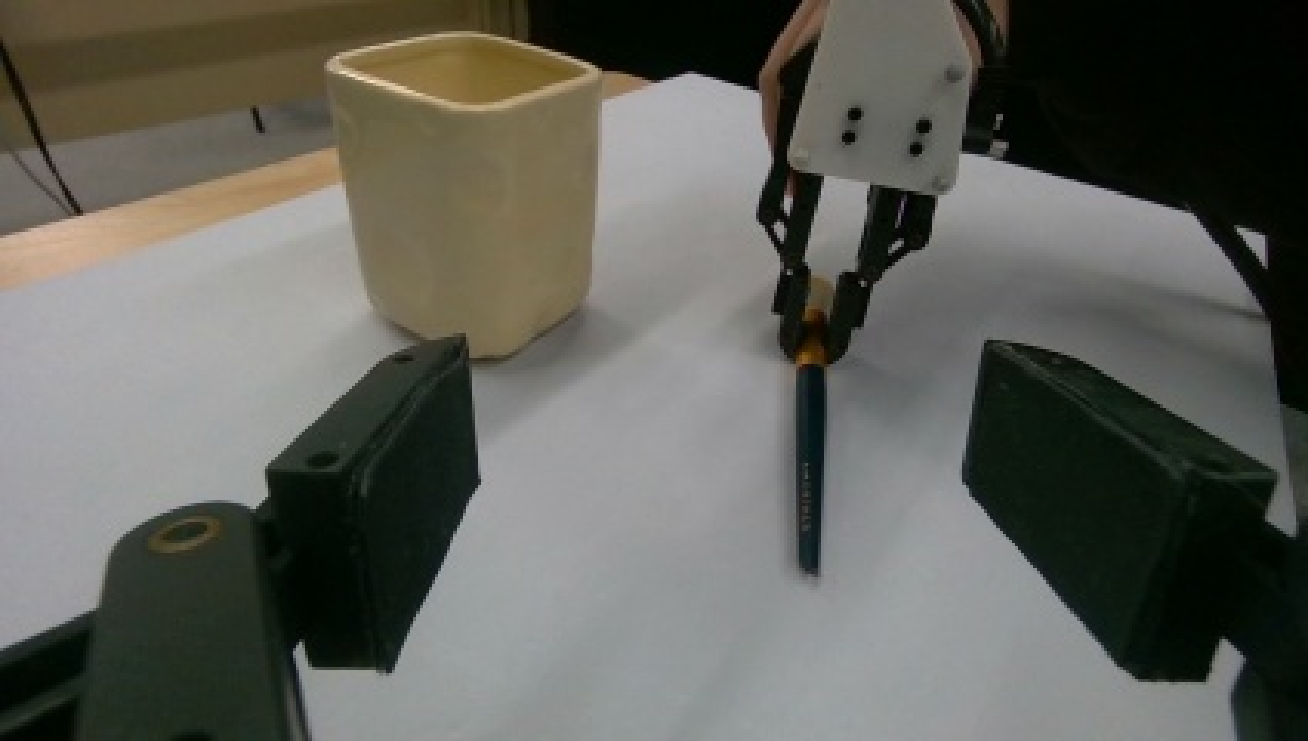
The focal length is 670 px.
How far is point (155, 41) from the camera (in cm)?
126.6
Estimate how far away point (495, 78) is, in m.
0.296
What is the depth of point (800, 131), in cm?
24.3
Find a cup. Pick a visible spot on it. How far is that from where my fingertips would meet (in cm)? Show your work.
Where the fingertips would meet: at (713, 382), depth ≈ 11.2 cm
Cup: at (464, 109), depth ≈ 21.8 cm
Ahead = object depth − fingertip depth = 21.8 − 11.2 = 10.6 cm
Right of the fingertips ≈ -7.2 cm
Down from the fingertips ≈ -8.7 cm
Straight-line distance = √(ahead² + right² + down²) = √(10.6² + (-7.2)² + (-8.7)²) = 15.5 cm
